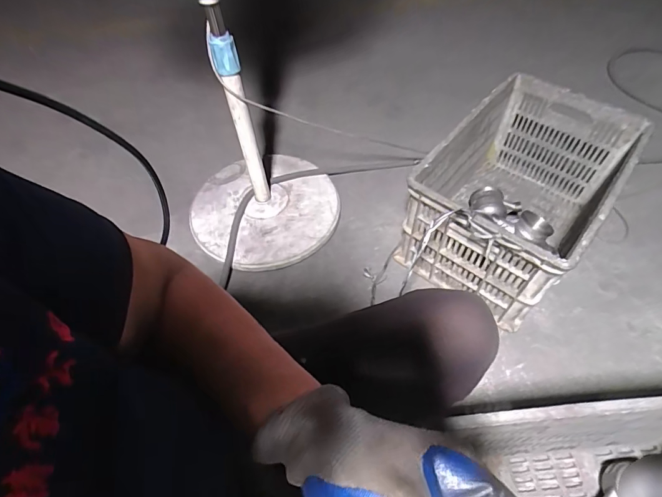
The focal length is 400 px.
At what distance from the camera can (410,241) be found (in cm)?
86.4

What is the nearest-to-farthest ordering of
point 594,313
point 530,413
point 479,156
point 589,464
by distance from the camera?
point 530,413, point 589,464, point 594,313, point 479,156

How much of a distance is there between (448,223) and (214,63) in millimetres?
501

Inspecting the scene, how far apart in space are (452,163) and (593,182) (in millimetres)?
357

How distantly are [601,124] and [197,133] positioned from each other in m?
1.08

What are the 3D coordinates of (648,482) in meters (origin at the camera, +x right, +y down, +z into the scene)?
(0.479, 0.353, 0.588)

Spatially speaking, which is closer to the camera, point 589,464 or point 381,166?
point 589,464

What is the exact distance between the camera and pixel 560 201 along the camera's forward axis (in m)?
0.98

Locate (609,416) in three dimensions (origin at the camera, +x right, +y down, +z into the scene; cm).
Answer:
(35.1, 21.1, 49.3)

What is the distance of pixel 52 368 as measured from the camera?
0.15m

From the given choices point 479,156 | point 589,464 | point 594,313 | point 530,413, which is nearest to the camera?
point 530,413

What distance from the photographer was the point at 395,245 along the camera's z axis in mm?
945

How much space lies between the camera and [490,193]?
912mm

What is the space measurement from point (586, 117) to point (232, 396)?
37.29 inches

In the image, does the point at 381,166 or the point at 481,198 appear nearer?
the point at 481,198

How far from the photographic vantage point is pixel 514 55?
1382 millimetres

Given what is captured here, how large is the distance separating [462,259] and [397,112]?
702mm

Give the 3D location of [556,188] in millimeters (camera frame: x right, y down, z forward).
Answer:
(564, -149, 983)

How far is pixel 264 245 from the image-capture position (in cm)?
94.4

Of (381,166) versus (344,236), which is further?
(381,166)

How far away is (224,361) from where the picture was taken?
0.815ft

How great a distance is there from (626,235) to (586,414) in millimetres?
643

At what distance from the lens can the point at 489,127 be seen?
0.94 metres
